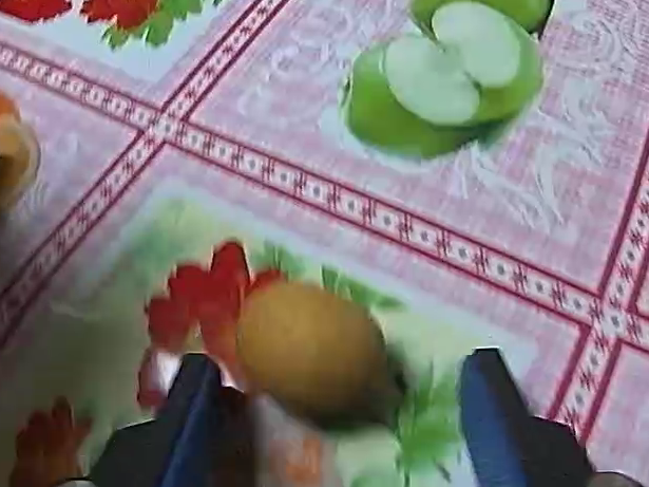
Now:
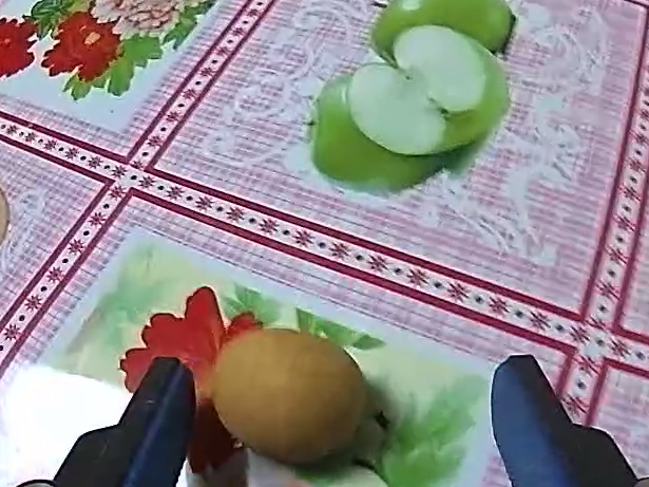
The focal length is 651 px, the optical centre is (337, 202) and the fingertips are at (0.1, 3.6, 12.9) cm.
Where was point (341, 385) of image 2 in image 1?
[361, 346]
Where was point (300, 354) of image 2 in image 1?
[323, 312]
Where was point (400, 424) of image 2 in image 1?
[417, 386]
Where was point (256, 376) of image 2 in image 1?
[279, 330]
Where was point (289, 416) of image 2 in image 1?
[309, 371]
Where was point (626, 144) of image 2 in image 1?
out of view
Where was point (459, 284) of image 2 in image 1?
[482, 255]
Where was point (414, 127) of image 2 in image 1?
[448, 99]
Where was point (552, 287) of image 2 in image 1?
[572, 265]
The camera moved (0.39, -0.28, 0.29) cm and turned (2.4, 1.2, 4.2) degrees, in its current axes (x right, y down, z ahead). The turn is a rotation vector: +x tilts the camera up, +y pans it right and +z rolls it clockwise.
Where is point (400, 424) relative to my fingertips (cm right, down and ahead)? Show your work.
In image 1: (417, 386)
Lens distortion: small
Corrected for the turn = (417, 386) rotated by (-2.4, -1.2, -4.2) degrees = (419, 409)
Shift in x = 419 − 400 = 19 px
Pixels from centre = 419 − 337 = 82 px
Depth = (focal length × move right − pixels from centre × move ahead) / shift = (651 × 0.39 − 82 × 0.29) / 19 = (253.89 − 23.78) / 19 = 230.11 / 19 = 12.1 cm
Right of the camera ≈ 1.2 cm
Down from the camera ≈ 4.3 cm
Offset = (right, down, depth) − fingertips = (1.2, 4.3, 12.1) − (0.1, 3.6, 12.9) = (1.1, 0.7, -0.8) cm
Between the fingers? yes
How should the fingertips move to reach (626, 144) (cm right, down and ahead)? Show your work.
In image 1: out of view, so can't triangulate
Depth by eye ≈ 15.8 cm
Right of the camera ≈ 7.6 cm
Down from the camera ≈ -1.5 cm
Offset = (right, down, depth) − fingertips = (7.6, -1.5, 15.8) − (0.1, 3.6, 12.9) = (7.5, -5.1, 2.9) cm
Between the fingers? no
